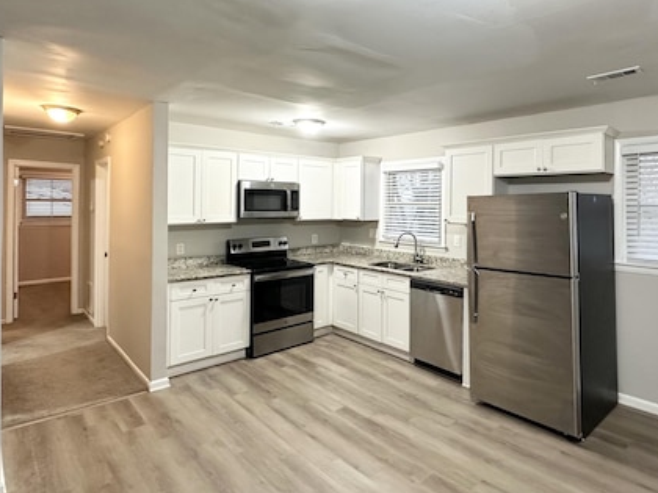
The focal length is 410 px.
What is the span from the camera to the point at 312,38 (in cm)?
214

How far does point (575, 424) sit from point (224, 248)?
393 cm

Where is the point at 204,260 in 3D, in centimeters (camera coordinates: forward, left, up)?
(500, 138, -12)

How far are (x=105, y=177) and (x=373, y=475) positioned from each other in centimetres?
482

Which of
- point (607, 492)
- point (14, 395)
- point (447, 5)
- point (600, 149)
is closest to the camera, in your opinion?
point (447, 5)

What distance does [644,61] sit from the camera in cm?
220

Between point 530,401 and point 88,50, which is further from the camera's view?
point 530,401

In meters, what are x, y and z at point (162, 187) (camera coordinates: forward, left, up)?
(3.82, 1.43, 0.55)

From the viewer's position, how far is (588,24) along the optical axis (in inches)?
69.6

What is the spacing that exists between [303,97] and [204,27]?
137 centimetres

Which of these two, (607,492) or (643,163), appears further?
(643,163)

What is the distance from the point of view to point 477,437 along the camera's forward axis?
3003 mm

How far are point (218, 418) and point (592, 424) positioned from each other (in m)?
2.82

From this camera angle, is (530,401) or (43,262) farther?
(43,262)

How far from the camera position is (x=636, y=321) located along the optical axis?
3177mm

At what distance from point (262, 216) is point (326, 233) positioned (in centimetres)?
134

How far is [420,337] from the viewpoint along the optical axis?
419 cm

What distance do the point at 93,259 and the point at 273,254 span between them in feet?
9.02

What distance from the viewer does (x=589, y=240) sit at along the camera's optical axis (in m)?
2.92

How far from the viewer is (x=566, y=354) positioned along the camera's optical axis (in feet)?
9.41

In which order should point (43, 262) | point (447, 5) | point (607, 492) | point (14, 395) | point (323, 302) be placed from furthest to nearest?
point (43, 262) → point (323, 302) → point (14, 395) → point (607, 492) → point (447, 5)

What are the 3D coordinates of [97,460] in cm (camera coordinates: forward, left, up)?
(301, 143, -134)

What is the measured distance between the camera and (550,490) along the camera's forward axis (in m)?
2.42
